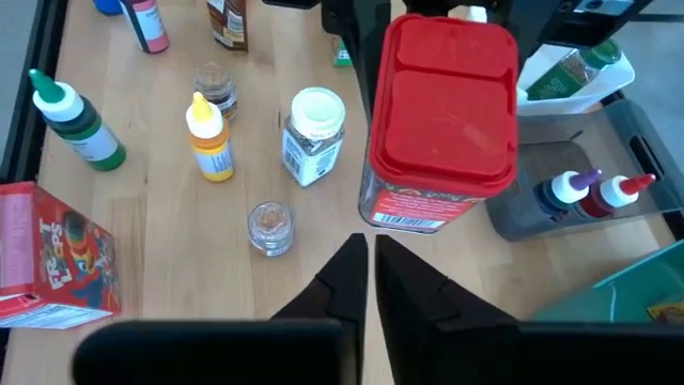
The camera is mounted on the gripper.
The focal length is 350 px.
Would it be false to say the yellow bottle @ [211, 140] is to the right of the green bottle @ [75, 123] from the camera's view?
Answer:
no
After a vertical cut through the gripper's center, which piece, left or right, should I keep to hold on to the green bottle @ [75, 123]?
Answer:
left
Would the cereal box @ [48, 257] appear on the right or left if this photo were shown mirrored?
Answer:
right
